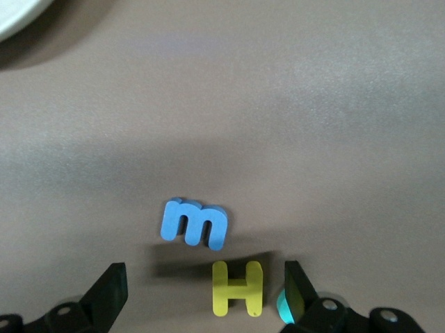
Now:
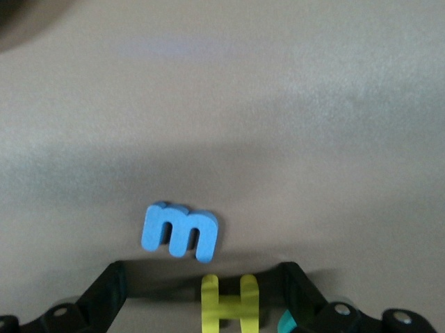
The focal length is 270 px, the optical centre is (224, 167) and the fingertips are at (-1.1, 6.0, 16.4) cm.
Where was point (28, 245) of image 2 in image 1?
[58, 236]
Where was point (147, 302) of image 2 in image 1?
[165, 283]
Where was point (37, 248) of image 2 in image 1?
[66, 238]
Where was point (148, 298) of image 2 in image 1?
[166, 280]
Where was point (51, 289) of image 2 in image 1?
[73, 274]
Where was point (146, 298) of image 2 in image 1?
[164, 280]
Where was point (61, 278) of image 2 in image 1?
[86, 264]
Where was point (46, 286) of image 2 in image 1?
[66, 272]
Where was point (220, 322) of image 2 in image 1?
[229, 302]
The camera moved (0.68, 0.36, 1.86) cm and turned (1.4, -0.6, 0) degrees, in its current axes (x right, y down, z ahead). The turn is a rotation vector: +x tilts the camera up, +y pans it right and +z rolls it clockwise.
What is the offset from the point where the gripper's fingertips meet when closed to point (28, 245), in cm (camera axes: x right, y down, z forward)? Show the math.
Same point in image 1: (58, 236)
Lens distortion: small
Without the rotation = (58, 236) rotated by (-1.4, 0.6, 0) degrees = (61, 243)
Shift in x = 61 - 28 = 33 px
Pixels from centre = 61 - 224 = -163 px
Depth = (focal length * move right - pixels from centre * move ahead) / shift = (270 * 0.68 - (-163) * 1.86) / 33 = (183.6 - (-303.18)) / 33 = 486.78 / 33 = 14.8 cm
Right of the camera = (x - centre x) * depth / focal length = (28 - 224) * 14.8 / 270 = -10.7 cm
Down from the camera = (y - centre y) * depth / focal length = (245 - 167) * 14.8 / 270 = 4.3 cm
From the fingertips = (right, down, depth) - fingertips = (-10.7, 4.3, 14.8) - (-1.1, 6.0, 16.4) = (-9.6, -1.7, -1.6) cm
If I closed now, would that point be between the fingertips? no
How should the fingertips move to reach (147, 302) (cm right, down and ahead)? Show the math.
Same point in image 1: (165, 283)
Lens distortion: small
Without the rotation = (165, 283) rotated by (-1.4, 0.6, 0) degrees = (167, 291)
Shift in x = 167 - 147 = 20 px
Pixels from centre = 167 - 224 = -57 px
Depth = (focal length * move right - pixels from centre * move ahead) / shift = (270 * 0.68 - (-57) * 1.86) / 20 = (183.6 - (-106.02)) / 20 = 289.62 / 20 = 14.5 cm
Right of the camera = (x - centre x) * depth / focal length = (147 - 224) * 14.5 / 270 = -4.1 cm
Down from the camera = (y - centre y) * depth / focal length = (302 - 167) * 14.5 / 270 = 7.2 cm
From the fingertips = (right, down, depth) - fingertips = (-4.1, 7.2, 14.5) - (-1.1, 6.0, 16.4) = (-3.0, 1.2, -1.9) cm
If I closed now, would that point be between the fingertips? maybe
